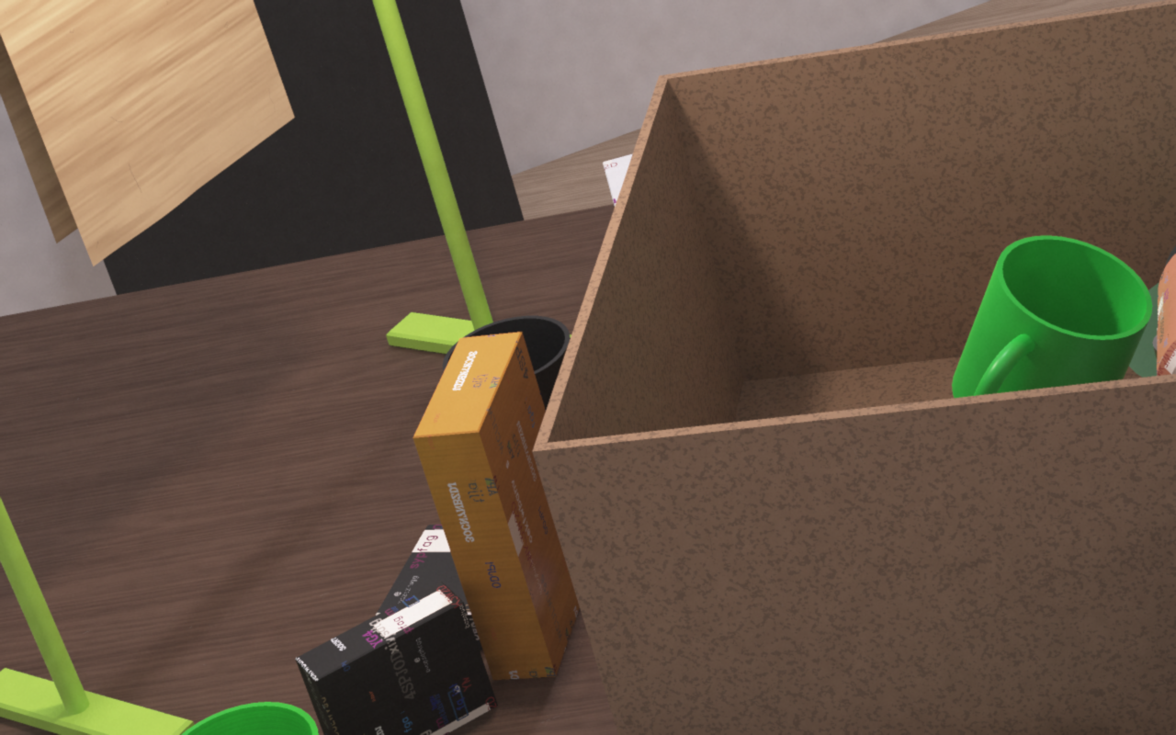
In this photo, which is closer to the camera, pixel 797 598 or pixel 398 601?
pixel 797 598

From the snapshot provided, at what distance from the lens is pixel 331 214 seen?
10.262ft

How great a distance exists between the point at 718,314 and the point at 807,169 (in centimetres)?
11.0

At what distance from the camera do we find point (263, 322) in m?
1.892

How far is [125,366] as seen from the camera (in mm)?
1885

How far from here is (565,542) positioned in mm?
1246

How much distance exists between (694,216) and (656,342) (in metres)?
0.148

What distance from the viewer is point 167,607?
159.5cm

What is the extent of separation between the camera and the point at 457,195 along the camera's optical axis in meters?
3.336

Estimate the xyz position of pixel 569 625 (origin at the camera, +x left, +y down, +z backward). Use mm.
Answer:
(11, 146, -1466)

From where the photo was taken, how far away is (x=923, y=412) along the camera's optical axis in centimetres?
117.0

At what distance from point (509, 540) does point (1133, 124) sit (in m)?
0.446

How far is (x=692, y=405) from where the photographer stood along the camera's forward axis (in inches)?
59.46

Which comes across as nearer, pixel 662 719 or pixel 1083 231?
pixel 662 719

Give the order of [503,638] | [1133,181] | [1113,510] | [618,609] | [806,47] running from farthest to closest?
[806,47] → [1133,181] → [503,638] → [618,609] → [1113,510]

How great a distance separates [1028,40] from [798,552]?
413 mm

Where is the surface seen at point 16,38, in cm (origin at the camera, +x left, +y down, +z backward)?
(30.9, -17.8, -139.6)
